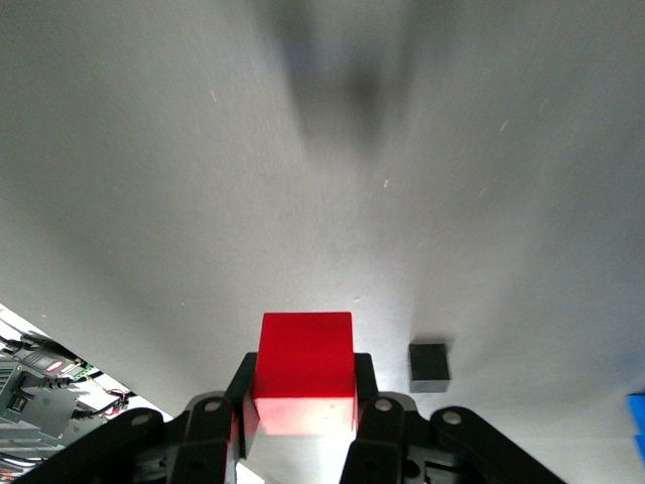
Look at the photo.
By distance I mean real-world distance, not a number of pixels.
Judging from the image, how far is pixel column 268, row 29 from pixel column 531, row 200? roughly 16.0 cm
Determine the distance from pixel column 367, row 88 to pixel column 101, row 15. 10.6 cm or so.
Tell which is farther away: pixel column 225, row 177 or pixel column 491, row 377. Pixel column 491, row 377 is the more distant one.
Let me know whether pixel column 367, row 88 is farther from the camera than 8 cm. Yes.
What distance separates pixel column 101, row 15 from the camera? 14.5 cm from the camera.
